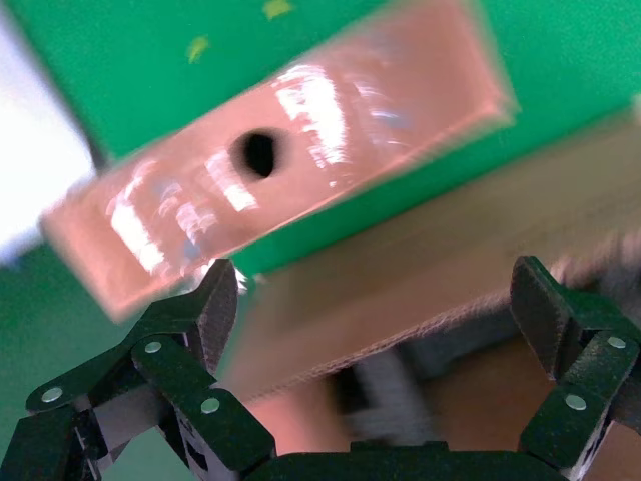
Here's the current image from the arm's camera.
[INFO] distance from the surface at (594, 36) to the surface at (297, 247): 30.7 centimetres.
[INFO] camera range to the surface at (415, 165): 38.7 centimetres.
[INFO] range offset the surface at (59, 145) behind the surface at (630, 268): 6.1 centimetres.
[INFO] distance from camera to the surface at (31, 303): 51.9 centimetres.
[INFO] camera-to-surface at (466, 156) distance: 37.7 centimetres.
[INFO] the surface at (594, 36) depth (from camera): 32.8 centimetres.
